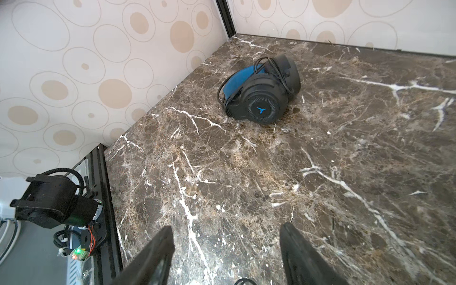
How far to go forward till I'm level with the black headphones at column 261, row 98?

Still 10.0 in.

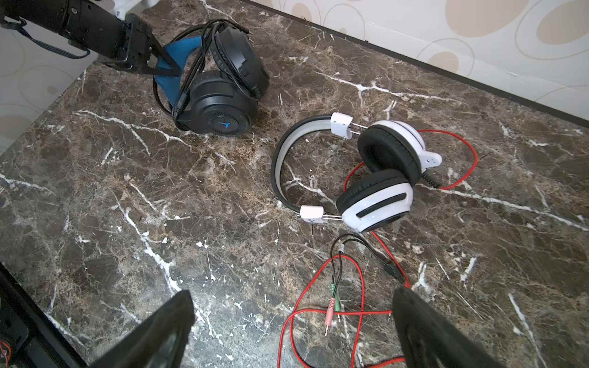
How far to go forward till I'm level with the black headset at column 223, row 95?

Still 10.6 in.

